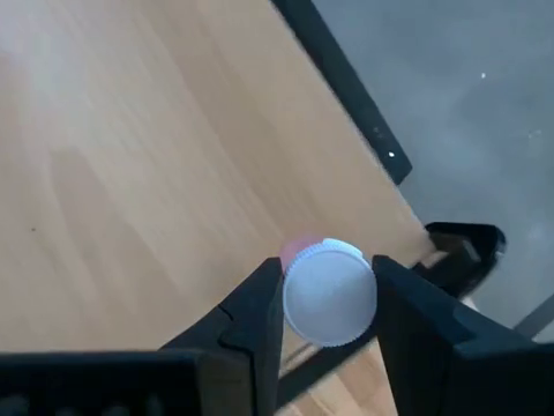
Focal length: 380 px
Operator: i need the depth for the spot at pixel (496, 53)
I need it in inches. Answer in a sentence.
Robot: The spot at pixel (496, 53) sits about 49in away.
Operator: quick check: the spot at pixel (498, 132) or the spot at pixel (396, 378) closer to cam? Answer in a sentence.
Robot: Pretty sure it's the spot at pixel (396, 378).
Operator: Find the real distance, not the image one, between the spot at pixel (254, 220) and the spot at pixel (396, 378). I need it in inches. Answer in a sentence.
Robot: My estimate is 4in.
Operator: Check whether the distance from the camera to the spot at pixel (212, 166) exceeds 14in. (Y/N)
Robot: N
